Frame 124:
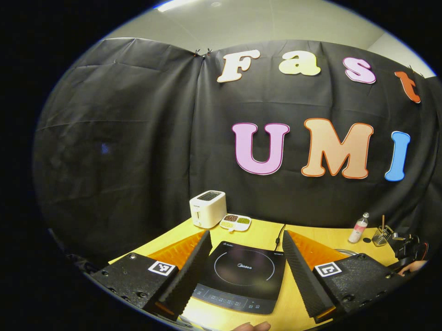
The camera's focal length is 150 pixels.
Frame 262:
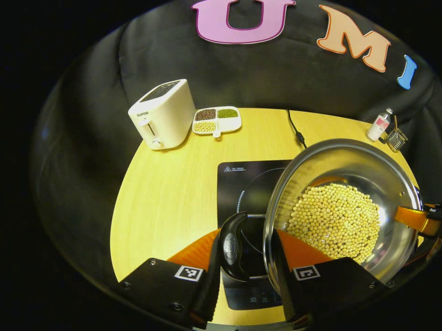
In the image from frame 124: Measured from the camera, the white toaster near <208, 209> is 666 millimeters away.
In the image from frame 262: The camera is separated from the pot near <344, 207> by 148 millimeters.
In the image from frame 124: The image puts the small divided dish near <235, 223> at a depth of 734 millimeters.
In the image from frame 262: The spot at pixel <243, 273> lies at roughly 86 millimeters from the camera.
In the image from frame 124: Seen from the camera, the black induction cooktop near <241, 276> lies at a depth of 318 millimeters.
